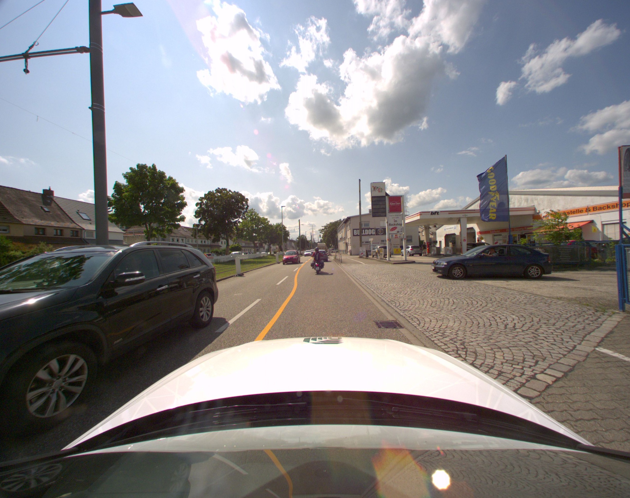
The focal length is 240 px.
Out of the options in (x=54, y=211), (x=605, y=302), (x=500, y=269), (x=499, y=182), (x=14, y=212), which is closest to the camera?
(x=605, y=302)

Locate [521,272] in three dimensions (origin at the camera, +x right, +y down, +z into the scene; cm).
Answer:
(795, 98, 926)

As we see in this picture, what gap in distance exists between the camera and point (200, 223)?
37.8 m

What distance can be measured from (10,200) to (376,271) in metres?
42.7

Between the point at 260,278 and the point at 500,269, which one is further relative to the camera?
the point at 260,278

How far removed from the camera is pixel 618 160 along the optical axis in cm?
462

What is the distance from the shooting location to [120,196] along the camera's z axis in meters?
20.0

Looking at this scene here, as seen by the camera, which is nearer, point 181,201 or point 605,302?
point 605,302

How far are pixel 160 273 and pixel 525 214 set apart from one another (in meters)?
33.5

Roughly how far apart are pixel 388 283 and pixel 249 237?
46.7 m

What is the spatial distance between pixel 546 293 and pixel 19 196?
1944 inches

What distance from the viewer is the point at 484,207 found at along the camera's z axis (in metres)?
13.4

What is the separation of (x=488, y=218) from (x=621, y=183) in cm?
924

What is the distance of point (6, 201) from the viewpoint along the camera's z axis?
2722cm

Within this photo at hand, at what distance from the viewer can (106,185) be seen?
694 centimetres

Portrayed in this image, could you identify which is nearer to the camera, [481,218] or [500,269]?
[500,269]

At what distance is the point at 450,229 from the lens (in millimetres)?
41178

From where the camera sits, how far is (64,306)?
2345 millimetres

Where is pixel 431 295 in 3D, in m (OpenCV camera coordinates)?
(3.26, 1.39, 6.88)

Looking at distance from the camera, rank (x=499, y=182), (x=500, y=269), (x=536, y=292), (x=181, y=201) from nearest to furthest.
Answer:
(x=536, y=292) → (x=500, y=269) → (x=499, y=182) → (x=181, y=201)

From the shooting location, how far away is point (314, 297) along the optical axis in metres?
7.74

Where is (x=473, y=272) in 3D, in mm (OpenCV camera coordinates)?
(6269, 987, 9595)

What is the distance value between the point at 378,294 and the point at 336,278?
4.97 metres
